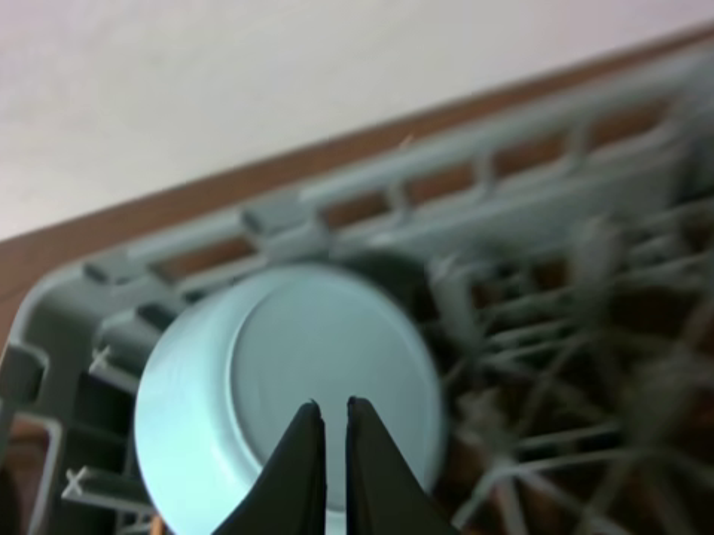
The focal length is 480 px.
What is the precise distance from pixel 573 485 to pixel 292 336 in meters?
0.130

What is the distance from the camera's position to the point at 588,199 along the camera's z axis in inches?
8.77

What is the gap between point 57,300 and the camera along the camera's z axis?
0.243 metres

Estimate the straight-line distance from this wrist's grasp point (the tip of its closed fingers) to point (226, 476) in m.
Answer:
0.056

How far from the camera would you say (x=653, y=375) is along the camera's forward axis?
0.679ft

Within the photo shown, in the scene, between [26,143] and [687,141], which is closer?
[687,141]

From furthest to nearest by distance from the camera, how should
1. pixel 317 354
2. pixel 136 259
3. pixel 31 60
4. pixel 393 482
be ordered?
pixel 31 60
pixel 136 259
pixel 317 354
pixel 393 482

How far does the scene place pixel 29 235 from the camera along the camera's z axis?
0.458 metres

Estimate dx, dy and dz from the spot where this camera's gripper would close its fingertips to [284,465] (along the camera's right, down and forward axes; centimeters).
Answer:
(-0.4, -0.5, -2.4)

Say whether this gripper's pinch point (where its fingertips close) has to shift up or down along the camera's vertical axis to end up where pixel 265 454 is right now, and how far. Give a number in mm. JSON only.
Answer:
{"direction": "down", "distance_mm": 20}

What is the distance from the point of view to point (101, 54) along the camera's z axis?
0.312 m

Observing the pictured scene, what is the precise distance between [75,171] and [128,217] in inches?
2.29

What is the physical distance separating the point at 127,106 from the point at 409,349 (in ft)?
0.965

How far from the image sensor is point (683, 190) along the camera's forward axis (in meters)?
0.230

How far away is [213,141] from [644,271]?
0.306m

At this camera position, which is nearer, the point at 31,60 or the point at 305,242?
the point at 305,242

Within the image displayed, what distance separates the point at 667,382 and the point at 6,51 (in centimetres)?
42.2

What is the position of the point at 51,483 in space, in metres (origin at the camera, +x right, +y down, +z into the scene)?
(-0.141, 0.100, 0.211)

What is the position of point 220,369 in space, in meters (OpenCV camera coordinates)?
(-0.043, 0.032, 0.148)

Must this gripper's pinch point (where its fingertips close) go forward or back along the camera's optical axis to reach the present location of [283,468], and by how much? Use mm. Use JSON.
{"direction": "back", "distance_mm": 24}

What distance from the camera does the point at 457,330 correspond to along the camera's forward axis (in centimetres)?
23.1

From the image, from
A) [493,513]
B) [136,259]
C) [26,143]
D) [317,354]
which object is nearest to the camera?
[317,354]

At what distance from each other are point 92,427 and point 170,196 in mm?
218

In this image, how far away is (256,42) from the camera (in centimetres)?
31.1

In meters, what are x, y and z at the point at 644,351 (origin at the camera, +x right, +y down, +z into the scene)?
(0.123, 0.036, 0.214)

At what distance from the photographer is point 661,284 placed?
0.224 metres

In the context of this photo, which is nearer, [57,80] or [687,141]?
[687,141]
